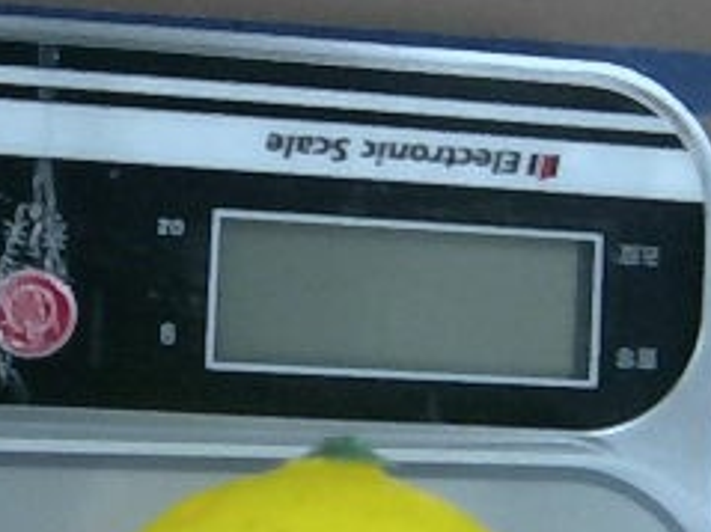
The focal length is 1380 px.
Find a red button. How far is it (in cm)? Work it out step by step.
Location: (34, 313)
Opposite edges: (31, 268), (31, 358)
Apparent size = 358 - 268 = 90 px
Physical size ~ 1.1 cm
Distance = focal length * physical size / apparent size = 1380 * 1.1 / 90 = 16.9 cm
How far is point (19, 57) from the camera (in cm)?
17.9
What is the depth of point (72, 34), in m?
0.180
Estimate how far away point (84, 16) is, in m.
0.201
